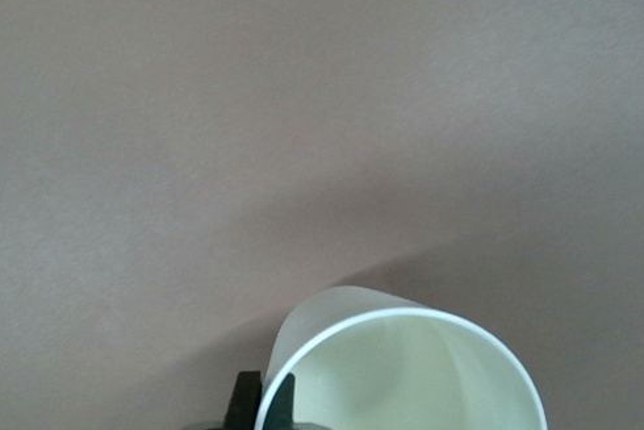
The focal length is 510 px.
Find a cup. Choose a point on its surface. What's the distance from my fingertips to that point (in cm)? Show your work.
Where the fingertips would meet: pixel (264, 420), depth ≈ 16.4 cm
Cup: pixel (401, 372), depth ≈ 20.2 cm
Forward = object depth - fingertip depth = 20.2 - 16.4 = 3.8 cm
Right of the fingertips ≈ 5.2 cm
Down from the fingertips ≈ -0.5 cm
Total distance = sqrt(forward^2 + right^2 + down^2) = sqrt(3.8^2 + 5.2^2 + (-0.5)^2) = 6.5 cm
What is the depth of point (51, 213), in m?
0.239
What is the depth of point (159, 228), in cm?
24.1
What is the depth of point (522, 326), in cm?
24.9
